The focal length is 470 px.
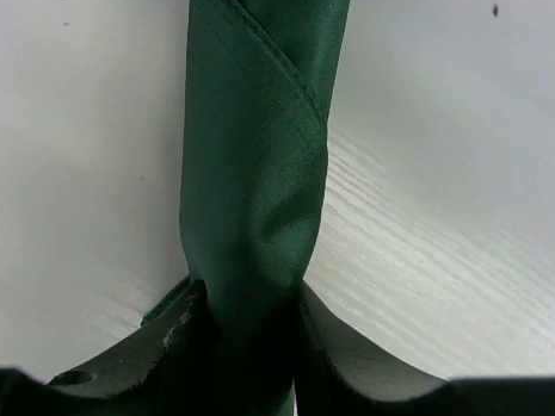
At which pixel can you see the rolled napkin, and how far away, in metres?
(254, 174), 0.112 metres

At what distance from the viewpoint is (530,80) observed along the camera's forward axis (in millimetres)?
158

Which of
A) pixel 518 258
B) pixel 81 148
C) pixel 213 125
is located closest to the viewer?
pixel 213 125

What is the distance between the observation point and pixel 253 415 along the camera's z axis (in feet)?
0.38

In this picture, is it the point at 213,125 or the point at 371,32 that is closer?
the point at 213,125

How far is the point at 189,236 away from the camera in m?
0.12

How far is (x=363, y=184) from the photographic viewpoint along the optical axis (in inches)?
6.04

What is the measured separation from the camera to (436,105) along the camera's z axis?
0.15m

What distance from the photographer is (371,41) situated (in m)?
0.15

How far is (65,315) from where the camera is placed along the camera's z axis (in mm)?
145

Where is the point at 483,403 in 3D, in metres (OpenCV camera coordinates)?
(0.015, 0.014, 0.033)

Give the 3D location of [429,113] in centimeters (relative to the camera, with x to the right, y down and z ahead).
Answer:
(4.8, -3.0, 15.4)

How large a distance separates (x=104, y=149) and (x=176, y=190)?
0.083 feet

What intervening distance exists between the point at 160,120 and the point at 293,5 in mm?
55

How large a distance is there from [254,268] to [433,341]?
0.08m

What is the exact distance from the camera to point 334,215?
153 millimetres

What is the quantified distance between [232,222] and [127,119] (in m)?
0.06

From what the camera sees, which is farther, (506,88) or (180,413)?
(506,88)
